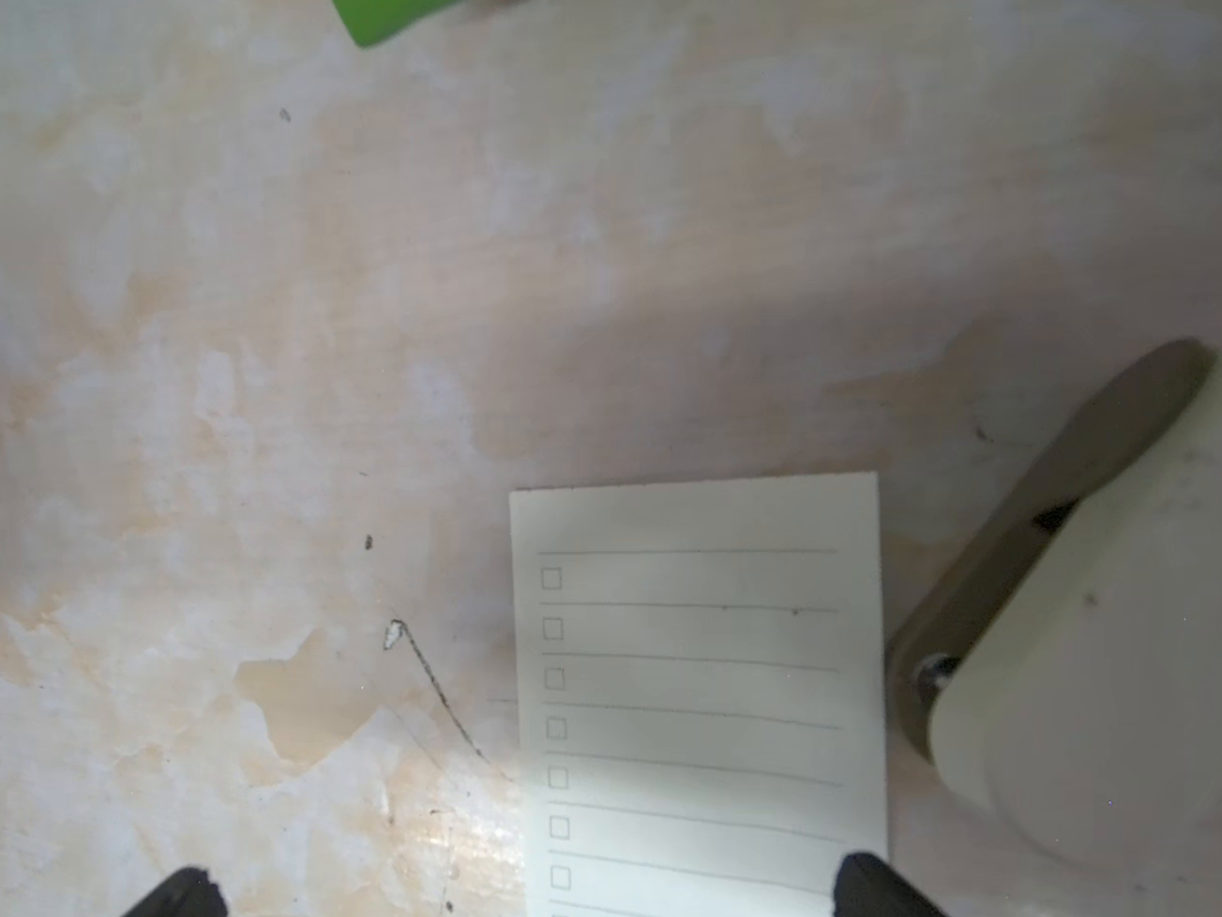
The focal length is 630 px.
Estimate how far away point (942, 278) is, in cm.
11.3
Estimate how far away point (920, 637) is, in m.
0.111
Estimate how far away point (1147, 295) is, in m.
0.103
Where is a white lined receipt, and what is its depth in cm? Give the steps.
Position in the image: (697, 600)
Edge pixels: (525, 811), (884, 798)
Size in the image = √((884 - 525)² + (811 - 798)²) = 359 px
Real size ≈ 7.2 cm
Distance from the camera = focal length × real size / size in the image = 630 × 7.2 / 359 = 12.6 cm
